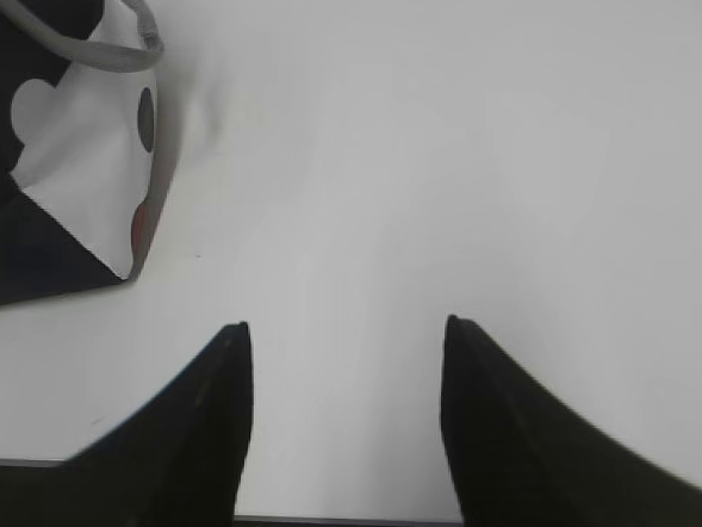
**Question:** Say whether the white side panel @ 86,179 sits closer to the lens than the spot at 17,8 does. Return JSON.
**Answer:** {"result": false}

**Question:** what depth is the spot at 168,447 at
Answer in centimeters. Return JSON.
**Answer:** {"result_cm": 7.7}

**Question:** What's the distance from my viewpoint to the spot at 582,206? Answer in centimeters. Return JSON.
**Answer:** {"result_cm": 41.6}

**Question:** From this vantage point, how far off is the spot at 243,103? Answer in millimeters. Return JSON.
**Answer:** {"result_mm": 503}

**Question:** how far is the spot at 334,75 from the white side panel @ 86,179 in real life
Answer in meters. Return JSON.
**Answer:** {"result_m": 0.236}

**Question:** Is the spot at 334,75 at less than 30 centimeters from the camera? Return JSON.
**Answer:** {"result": false}

